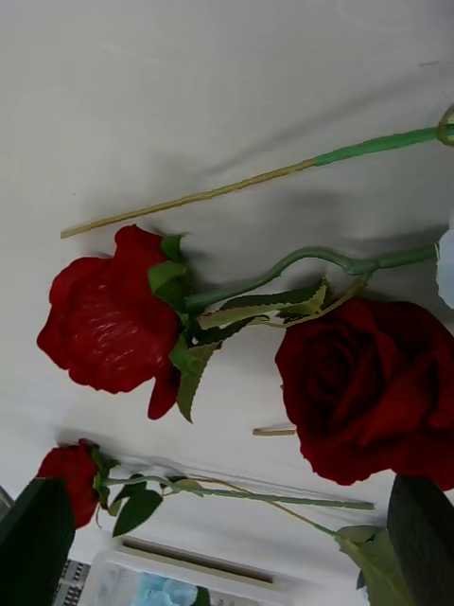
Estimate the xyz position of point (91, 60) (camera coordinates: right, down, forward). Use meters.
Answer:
(-0.048, -0.090, 0.135)

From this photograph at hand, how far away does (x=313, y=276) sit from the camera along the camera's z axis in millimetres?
185

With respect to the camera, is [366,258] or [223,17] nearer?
[223,17]

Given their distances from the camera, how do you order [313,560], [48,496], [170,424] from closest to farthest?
1. [48,496]
2. [170,424]
3. [313,560]

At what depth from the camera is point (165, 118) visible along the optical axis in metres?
0.145

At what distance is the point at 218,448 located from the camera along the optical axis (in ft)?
1.113

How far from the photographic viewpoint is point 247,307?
155mm

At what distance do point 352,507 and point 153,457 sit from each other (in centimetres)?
20.7

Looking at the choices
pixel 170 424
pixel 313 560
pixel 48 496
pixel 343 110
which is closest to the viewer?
pixel 48 496

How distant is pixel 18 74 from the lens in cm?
14.3

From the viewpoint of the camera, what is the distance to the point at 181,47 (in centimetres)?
12.7

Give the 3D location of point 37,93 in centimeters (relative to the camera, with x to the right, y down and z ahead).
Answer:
(-7.4, -8.4, 14.7)

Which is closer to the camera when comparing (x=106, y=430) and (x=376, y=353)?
(x=376, y=353)

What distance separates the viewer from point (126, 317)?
15.7 cm

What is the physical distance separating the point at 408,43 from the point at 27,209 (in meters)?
0.177

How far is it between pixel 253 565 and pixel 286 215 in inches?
27.34

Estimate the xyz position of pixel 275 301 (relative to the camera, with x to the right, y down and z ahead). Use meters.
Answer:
(0.023, -0.001, 0.161)

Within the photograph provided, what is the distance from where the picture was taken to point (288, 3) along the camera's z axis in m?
0.113

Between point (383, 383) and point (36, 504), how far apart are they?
0.139 m

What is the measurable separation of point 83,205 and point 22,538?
143 mm

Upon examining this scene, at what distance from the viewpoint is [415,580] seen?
89 millimetres

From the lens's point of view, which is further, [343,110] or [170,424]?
[170,424]

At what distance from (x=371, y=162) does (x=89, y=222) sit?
0.436 ft
